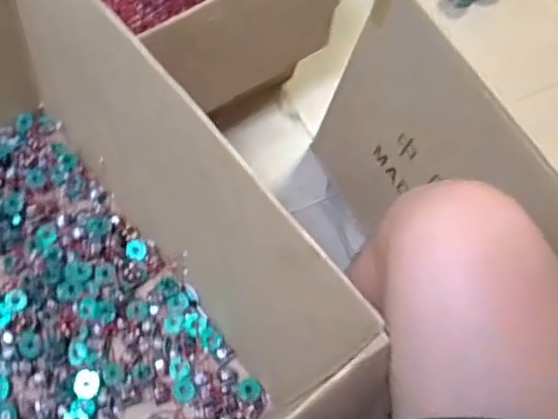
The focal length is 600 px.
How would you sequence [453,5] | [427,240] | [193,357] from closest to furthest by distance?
[427,240], [453,5], [193,357]

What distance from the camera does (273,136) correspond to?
1.144 m

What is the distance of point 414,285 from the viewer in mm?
473

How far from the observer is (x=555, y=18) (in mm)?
768

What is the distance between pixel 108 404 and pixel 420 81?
0.587 meters

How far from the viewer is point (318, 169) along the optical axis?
1.078 meters

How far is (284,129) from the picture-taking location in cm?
114.1

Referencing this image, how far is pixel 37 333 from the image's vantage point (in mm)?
824

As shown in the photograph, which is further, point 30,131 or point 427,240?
point 30,131

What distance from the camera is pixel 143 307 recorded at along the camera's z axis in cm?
89.2

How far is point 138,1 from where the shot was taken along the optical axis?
106.6 centimetres

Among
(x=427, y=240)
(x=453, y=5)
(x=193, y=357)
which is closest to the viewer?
(x=427, y=240)

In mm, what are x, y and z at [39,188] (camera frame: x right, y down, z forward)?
(-392, -33, 928)

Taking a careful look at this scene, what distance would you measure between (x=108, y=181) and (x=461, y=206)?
2.013ft

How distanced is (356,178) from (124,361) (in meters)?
0.452

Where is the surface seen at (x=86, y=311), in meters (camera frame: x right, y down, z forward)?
(-0.287, 0.154, 0.864)

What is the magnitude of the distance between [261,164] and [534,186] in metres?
0.533

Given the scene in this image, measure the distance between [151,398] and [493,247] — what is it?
55.5cm

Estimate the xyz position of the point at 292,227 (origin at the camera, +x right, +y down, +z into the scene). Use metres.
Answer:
(0.006, 0.015, 0.521)

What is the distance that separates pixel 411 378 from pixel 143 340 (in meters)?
0.497

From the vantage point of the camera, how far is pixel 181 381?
2.825 ft

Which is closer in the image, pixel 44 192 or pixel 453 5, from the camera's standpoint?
pixel 453 5
